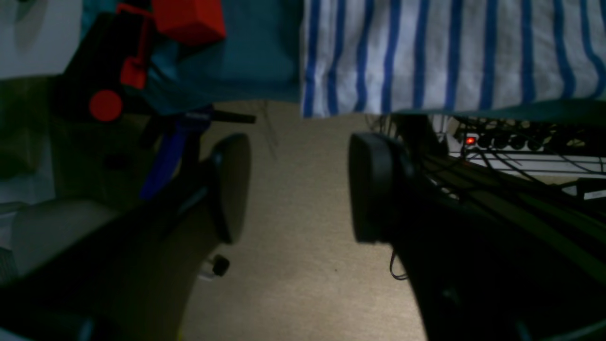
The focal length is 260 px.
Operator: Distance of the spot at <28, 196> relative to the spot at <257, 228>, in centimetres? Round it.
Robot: 105cm
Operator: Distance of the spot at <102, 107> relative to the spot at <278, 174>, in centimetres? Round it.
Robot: 82cm
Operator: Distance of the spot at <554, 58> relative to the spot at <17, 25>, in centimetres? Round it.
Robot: 41cm
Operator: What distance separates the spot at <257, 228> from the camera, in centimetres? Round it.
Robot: 104cm
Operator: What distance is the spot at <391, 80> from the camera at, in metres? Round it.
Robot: 0.15m
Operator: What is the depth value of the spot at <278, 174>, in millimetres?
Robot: 992mm
